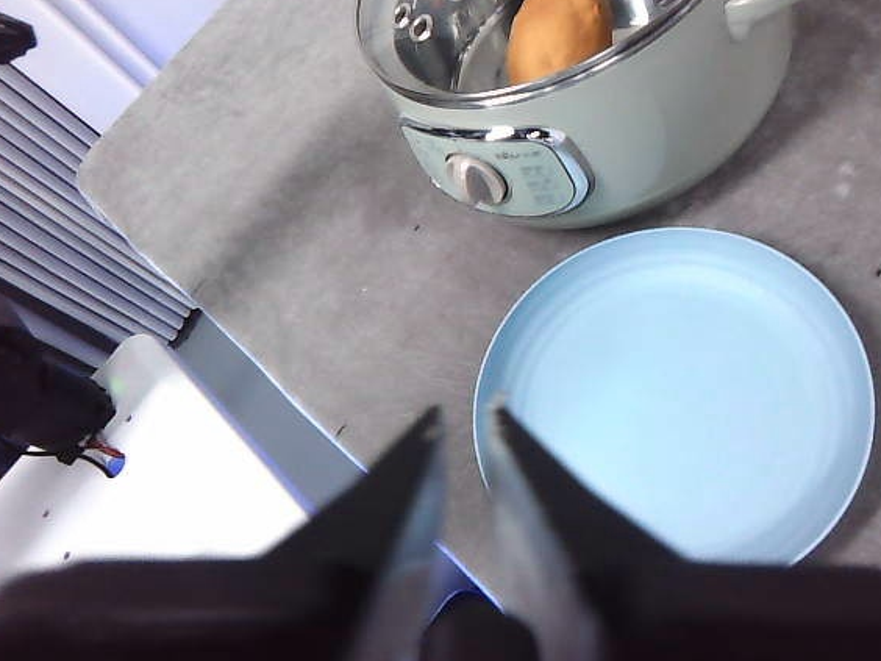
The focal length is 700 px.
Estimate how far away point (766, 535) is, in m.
0.33
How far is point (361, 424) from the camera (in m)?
0.46
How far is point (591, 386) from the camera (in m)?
0.40
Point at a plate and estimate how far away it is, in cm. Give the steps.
Location: (681, 391)
Endpoints: (502, 322), (871, 450)
Apparent size = sqrt((871 - 502)^2 + (450 - 322)^2) = 391 px
True size: about 19.9 cm
Depth = focal length * true size / apparent size = 700 * 19.9 / 391 = 35.6 cm
